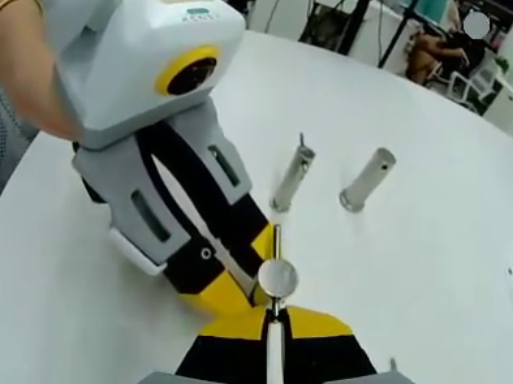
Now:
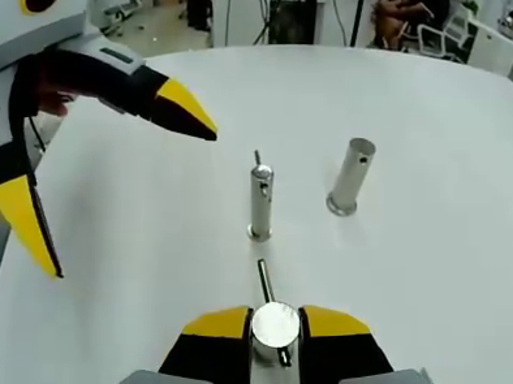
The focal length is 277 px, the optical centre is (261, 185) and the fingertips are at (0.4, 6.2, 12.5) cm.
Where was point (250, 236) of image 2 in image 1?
[271, 205]
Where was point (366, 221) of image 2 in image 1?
[369, 224]
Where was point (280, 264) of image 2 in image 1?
[290, 237]
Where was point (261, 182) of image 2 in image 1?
[303, 159]
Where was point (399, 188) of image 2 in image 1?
[402, 203]
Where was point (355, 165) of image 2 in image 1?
[376, 170]
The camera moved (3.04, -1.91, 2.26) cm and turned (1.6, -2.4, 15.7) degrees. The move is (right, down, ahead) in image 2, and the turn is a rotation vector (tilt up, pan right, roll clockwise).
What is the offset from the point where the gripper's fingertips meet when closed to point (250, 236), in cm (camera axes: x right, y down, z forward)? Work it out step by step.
Same point in image 1: (271, 205)
Lens distortion: small
Corrected for the turn = (271, 205) rotated by (-1.6, 2.4, -15.7) degrees = (289, 208)
Parallax in x = 289 − 250 = 39 px
Pixels from centre = 289 − 261 = 28 px
Depth = (focal length × move right − pixels from centre × move ahead) / parallax = (277 × 3.04 − 28 × 2.26) / 39 = (842.08 − 63.28) / 39 = 778.8 / 39 = 20.0 cm
Right of the camera = (x − centre x) × depth / focal length = (250 − 261) × 20.0 / 277 = -0.8 cm
Down from the camera = (y − centre y) × depth / focal length = (236 − 185) × 20.0 / 277 = 3.7 cm
Offset = (right, down, depth) − fingertips = (-0.8, 3.7, 20.0) − (0.4, 6.2, 12.5) = (-1.2, -2.5, 7.5) cm
Would the fingertips close on that exact spot? no
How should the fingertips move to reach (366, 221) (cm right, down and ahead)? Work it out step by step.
Same point in image 1: (369, 224)
Lens distortion: small
Corrected for the turn = (369, 224) rotated by (-1.6, 2.4, -15.7) degrees = (391, 200)
Parallax in x = 391 − 366 = 25 px
Pixels from centre = 391 − 261 = 130 px
Depth = (focal length × move right − pixels from centre × move ahead) / parallax = (277 × 3.04 − 130 × 2.26) / 25 = (842.08 − 293.8) / 25 = 548.28 / 25 = 21.9 cm
Right of the camera ≈ 8.8 cm
Down from the camera ≈ 3.0 cm
Offset = (right, down, depth) − fingertips = (8.8, 3.0, 21.9) − (0.4, 6.2, 12.5) = (8.4, -3.2, 9.4) cm
Would the fingertips close on that exact spot? no
